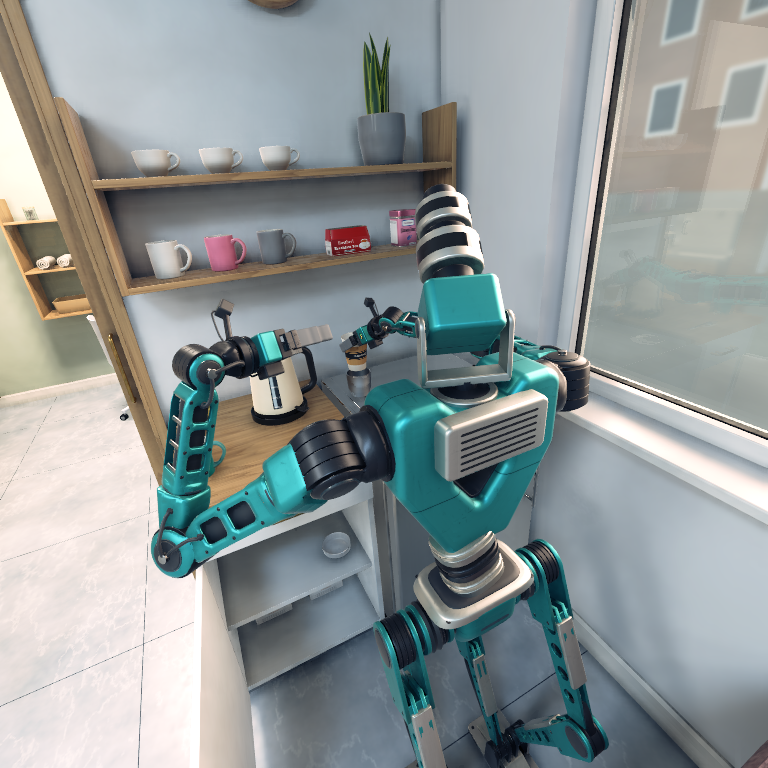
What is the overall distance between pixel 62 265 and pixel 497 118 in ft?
11.34

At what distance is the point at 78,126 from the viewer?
0.98 m

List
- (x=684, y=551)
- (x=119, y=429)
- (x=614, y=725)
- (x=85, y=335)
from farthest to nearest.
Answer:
(x=85, y=335), (x=119, y=429), (x=614, y=725), (x=684, y=551)

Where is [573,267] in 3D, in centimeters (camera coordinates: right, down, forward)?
(55.6, -34.2, 120.5)

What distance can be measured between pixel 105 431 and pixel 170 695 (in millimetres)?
2261

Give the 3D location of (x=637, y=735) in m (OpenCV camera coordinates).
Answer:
(0.739, 1.024, 1.198)

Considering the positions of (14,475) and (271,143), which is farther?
(14,475)

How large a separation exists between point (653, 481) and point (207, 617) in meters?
1.14

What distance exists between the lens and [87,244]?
112.0 centimetres

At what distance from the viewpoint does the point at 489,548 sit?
2.349 feet

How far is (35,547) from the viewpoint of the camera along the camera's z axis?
2040 millimetres

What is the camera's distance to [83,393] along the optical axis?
12.205ft

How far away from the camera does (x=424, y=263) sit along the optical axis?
620 millimetres

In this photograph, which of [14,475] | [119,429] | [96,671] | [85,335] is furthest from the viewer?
[85,335]

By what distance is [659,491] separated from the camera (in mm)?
1042

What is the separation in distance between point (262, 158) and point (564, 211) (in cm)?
86.4

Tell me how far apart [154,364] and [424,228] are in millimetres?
1055

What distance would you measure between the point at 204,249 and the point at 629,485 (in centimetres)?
140.6

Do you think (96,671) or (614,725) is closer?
(614,725)

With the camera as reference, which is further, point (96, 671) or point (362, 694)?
point (96, 671)

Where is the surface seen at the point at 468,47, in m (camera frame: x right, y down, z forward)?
(0.256, -1.020, 1.246)

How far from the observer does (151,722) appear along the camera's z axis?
1314 mm

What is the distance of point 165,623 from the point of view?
5.320 ft
